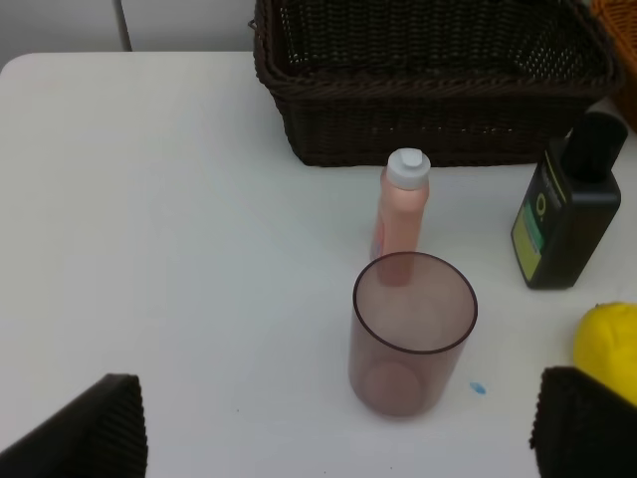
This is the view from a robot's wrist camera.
How far apart sideways are the gripper tips and the pink bottle at (x=405, y=174), and in what direction (millimeters)?
51 right

By how much should the gripper move forward to bring its tips level with the lemon at (x=604, y=353) (millimeters)? Digits only.
217

TCP to the dark basket at (x=470, y=82), side/vertical/depth components (millimeters)?
112 right, then 6 up, then 379 forward

